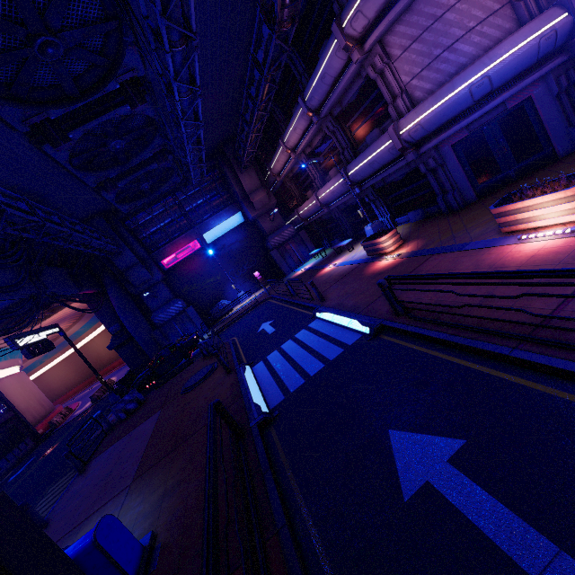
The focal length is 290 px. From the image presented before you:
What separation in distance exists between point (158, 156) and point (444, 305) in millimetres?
19091

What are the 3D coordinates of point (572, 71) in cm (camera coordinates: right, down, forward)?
(1007, -763, 1015)

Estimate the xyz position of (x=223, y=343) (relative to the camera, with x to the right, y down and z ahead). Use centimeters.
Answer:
(-376, 329, 1683)

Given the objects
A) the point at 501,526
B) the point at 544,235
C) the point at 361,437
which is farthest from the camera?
the point at 544,235

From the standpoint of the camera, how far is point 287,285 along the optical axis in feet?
55.6

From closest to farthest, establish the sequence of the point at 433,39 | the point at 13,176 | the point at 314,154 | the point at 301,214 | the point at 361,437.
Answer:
1. the point at 361,437
2. the point at 433,39
3. the point at 13,176
4. the point at 314,154
5. the point at 301,214

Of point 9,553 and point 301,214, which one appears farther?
point 301,214

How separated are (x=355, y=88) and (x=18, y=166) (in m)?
16.3

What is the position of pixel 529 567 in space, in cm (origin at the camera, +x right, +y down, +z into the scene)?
(214, 248, 254)

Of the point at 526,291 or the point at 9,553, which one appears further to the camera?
the point at 526,291

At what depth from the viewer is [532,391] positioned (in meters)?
3.92

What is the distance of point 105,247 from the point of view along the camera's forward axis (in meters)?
19.8

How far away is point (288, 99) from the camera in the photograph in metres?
19.6

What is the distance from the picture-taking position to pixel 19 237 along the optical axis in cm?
1608

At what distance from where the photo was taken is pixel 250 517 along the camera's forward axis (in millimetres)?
4594

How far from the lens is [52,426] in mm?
30688

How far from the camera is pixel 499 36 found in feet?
32.9

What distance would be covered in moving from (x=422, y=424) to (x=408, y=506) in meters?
1.24

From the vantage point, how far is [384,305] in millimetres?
8617

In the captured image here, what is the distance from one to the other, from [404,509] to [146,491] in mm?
6655

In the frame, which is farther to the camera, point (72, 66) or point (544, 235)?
point (72, 66)

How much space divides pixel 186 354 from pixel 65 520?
430 inches

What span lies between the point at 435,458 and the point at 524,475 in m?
0.98
